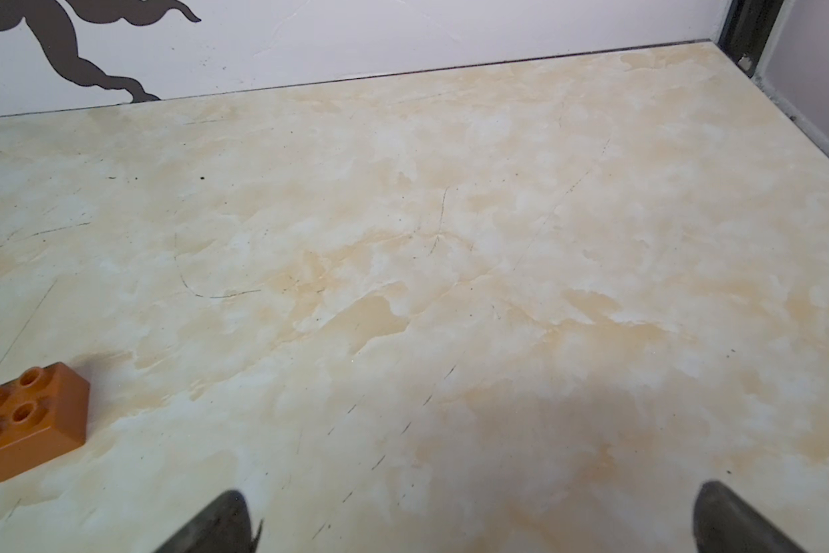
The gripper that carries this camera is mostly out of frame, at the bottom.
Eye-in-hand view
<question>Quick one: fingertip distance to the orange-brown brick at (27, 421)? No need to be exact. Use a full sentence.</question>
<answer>The straight-line distance between the gripper tips and the orange-brown brick at (27, 421) is 8 inches.</answer>
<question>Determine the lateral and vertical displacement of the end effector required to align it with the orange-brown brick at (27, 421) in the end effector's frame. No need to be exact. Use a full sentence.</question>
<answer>The sideways and vertical offset from the gripper's axis to the orange-brown brick at (27, 421) is 7 inches to the left and 2 inches down.</answer>
